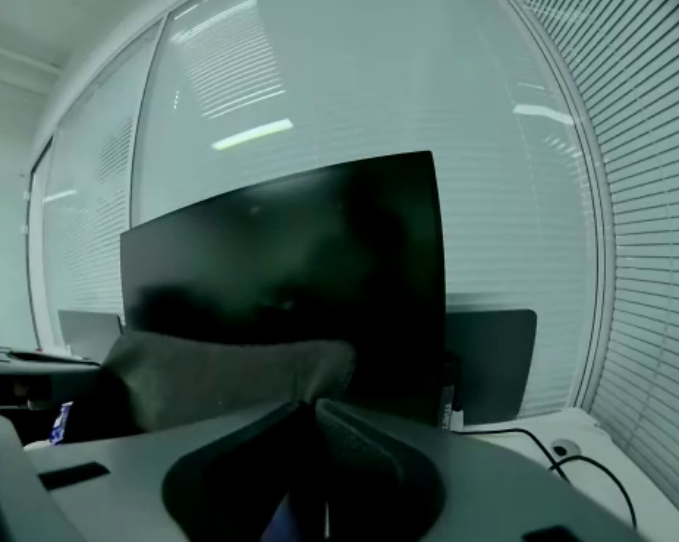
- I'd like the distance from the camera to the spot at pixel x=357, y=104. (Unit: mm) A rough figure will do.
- about 425 millimetres
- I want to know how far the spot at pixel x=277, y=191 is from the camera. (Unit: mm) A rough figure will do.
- about 263 millimetres
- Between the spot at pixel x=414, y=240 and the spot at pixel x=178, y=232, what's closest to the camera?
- the spot at pixel x=414, y=240
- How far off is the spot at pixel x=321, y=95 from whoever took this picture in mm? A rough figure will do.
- about 435 millimetres
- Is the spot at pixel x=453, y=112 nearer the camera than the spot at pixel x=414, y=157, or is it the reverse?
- the spot at pixel x=414, y=157
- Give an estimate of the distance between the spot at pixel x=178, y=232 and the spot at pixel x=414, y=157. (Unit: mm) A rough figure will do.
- about 352 millimetres
